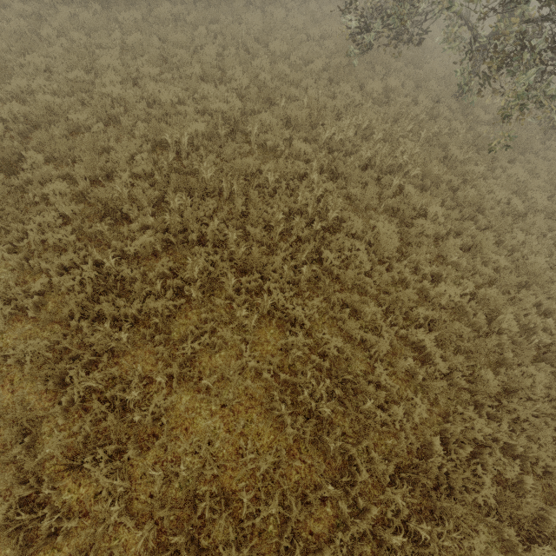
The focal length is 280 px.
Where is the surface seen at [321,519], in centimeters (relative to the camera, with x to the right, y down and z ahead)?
(69, 377, 435)

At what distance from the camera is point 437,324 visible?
6.02 meters

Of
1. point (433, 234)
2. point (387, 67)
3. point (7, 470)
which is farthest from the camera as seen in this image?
point (387, 67)

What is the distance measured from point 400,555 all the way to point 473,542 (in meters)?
1.17

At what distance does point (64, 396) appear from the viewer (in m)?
4.64

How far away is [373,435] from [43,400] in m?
5.48

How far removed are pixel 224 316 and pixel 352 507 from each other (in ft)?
12.7

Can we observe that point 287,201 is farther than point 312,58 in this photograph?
No

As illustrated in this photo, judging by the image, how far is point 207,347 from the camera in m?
5.41

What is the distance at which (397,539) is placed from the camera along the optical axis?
4.02m

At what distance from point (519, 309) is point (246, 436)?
6584 mm

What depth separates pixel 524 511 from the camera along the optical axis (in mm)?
4246

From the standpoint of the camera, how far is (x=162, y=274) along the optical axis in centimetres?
595

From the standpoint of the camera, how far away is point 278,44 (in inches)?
438

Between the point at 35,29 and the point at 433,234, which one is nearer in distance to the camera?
the point at 433,234

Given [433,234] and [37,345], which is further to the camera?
[433,234]

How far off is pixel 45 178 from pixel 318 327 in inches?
293

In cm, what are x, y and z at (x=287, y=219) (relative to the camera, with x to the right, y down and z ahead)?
(24, -155, 735)

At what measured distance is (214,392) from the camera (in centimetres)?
496

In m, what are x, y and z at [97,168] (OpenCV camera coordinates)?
(-4.28, -2.61, 6.60)

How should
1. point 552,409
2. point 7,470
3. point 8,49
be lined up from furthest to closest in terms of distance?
point 8,49 > point 552,409 > point 7,470

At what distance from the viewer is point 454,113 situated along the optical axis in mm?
10883

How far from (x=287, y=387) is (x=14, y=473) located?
4.33m
